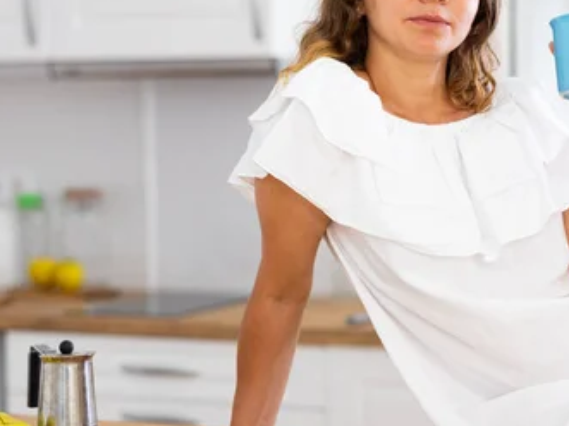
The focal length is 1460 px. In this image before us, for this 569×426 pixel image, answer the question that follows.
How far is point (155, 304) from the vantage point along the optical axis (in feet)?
12.4

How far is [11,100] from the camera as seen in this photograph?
4.34 m

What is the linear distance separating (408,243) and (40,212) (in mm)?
2454

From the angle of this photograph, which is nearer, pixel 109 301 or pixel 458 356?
pixel 458 356

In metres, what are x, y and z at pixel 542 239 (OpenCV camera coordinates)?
(0.36, 0.04, 2.03)

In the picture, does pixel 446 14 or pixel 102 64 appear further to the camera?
pixel 102 64

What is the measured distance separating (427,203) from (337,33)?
1.07ft

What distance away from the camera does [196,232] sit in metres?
4.10

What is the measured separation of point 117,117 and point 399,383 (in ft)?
4.35

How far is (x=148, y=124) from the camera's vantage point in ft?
13.5

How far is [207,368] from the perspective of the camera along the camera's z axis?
3.46m

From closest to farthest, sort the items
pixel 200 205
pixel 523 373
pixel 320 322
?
pixel 523 373 → pixel 320 322 → pixel 200 205

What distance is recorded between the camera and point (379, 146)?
2.03 m

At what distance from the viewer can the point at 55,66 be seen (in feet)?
12.7

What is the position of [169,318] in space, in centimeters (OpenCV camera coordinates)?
(-27, 25, 349)

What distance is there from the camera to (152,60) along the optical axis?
12.3 feet

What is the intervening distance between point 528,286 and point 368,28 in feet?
1.52

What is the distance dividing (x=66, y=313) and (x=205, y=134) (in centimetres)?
71

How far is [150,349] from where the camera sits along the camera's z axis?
3517 millimetres

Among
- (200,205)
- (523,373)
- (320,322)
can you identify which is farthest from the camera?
(200,205)

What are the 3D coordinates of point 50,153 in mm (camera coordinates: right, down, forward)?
(-681, -173, 4290)

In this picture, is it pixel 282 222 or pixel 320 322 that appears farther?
pixel 320 322

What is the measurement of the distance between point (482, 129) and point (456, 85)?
0.35ft
